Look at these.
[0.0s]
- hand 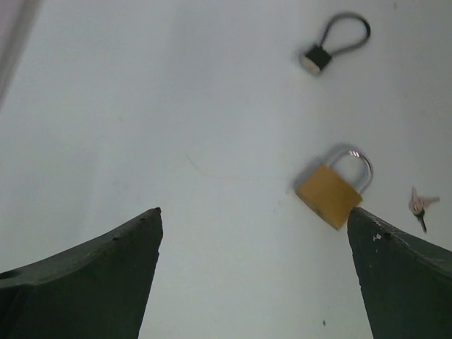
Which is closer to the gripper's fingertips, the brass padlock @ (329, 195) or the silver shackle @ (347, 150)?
The brass padlock.
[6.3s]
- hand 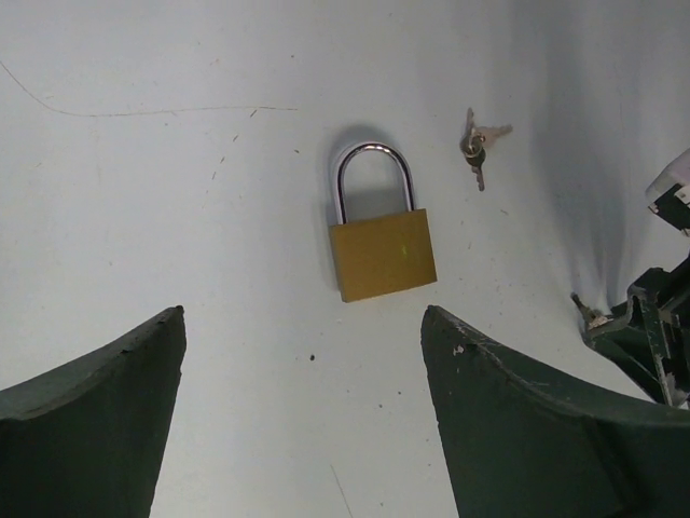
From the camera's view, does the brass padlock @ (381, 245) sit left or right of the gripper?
Right.
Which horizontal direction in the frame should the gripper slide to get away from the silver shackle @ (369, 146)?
Left.
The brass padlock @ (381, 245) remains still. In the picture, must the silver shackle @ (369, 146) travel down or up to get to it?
Down.
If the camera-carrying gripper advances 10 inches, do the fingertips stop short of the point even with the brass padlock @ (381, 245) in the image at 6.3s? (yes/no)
No.
